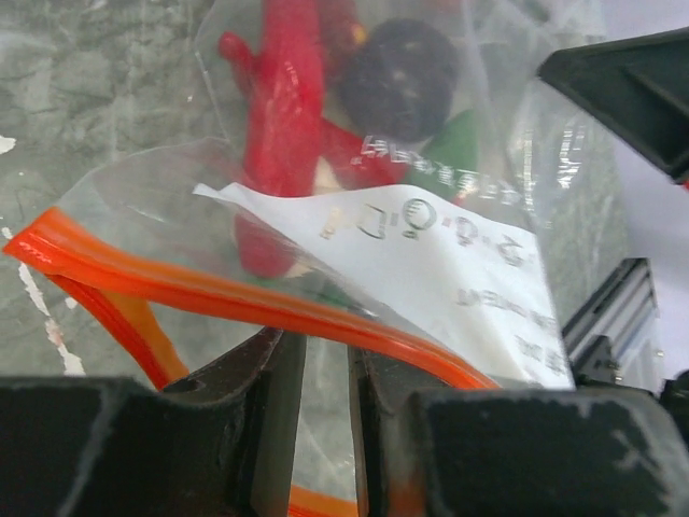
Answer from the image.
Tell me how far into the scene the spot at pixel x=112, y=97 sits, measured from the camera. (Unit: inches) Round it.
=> About 7 inches
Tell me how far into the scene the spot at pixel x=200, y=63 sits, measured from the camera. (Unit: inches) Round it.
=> About 8 inches
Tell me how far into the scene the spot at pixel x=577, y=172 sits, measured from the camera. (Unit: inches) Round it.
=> About 18 inches
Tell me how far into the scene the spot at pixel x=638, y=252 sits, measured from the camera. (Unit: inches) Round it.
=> About 23 inches
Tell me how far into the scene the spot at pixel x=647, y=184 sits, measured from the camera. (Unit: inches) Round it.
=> About 22 inches
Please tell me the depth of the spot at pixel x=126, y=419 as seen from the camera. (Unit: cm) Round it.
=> About 3 centimeters
